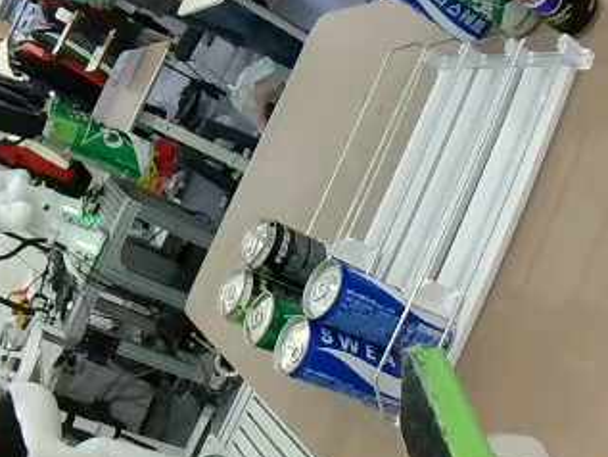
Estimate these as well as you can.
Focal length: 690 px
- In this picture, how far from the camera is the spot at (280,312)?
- It's roughly 63.5 cm from the lens.
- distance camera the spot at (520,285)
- About 57.8 cm from the camera.
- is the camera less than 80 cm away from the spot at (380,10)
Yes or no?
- No.
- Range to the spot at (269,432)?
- 109.5 cm, roughly.
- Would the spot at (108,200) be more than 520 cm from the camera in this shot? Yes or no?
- No.
